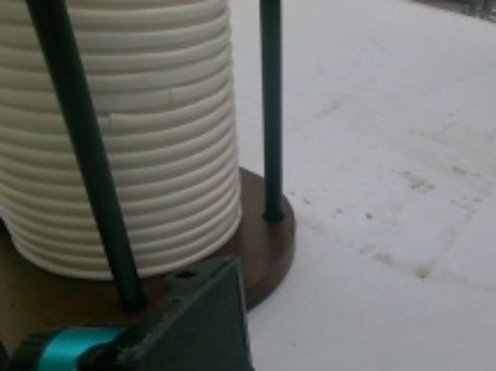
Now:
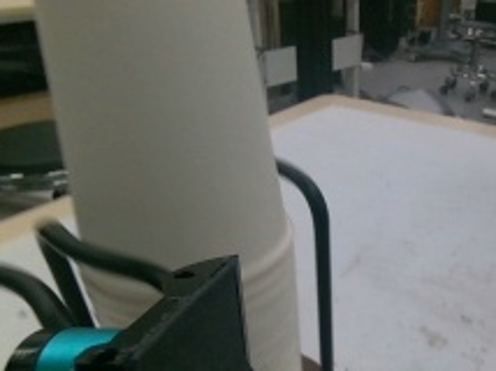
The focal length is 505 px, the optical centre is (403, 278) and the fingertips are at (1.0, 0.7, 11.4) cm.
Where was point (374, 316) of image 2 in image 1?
[347, 156]
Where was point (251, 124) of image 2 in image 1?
out of view
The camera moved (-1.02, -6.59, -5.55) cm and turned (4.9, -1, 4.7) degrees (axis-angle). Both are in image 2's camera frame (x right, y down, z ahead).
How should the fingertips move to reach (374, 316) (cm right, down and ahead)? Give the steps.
Same point in image 1: (347, 156)
Lens distortion: small
Corrected for the turn = (347, 156) rotated by (-4.9, 1, -4.7) degrees = (349, 206)
Shift in y = 206 − 316 = -110 px
Pixels from centre = 206 − 278 = -72 px
Depth = (focal length × move down − pixels from centre × move ahead) / shift = (505 × (-6.59) − (-72) × (-5.55)) / (-110) = (-3327.95 − 399.6) / (-110) = -3727.55 / (-110) = 33.9 cm
Right of the camera = (x − centre x) × depth / focal length = (374 − 403) × 33.9 / 505 = -1.9 cm
Down from the camera = (y − centre y) × depth / focal length = (316 − 278) × 33.9 / 505 = 2.6 cm
Offset = (right, down, depth) − fingertips = (-1.9, 2.6, 33.9) − (1.0, 0.7, 11.4) = (-2.9, 1.9, 22.5) cm
Would closing now pinch that exact spot? no
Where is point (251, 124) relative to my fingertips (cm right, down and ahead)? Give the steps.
Same point in image 1: out of view, so can't triangulate
Depth ≈ 15.8 cm
Right of the camera = (x − centre x) × depth / focal length = (251 − 403) × 15.8 / 505 = -4.8 cm
Down from the camera = (y − centre y) × depth / focal length = (124 − 278) × 15.8 / 505 = -4.8 cm
Offset = (right, down, depth) − fingertips = (-4.8, -4.8, 15.8) − (1.0, 0.7, 11.4) = (-5.8, -5.5, 4.4) cm
Would closing now pinch that exact spot? no
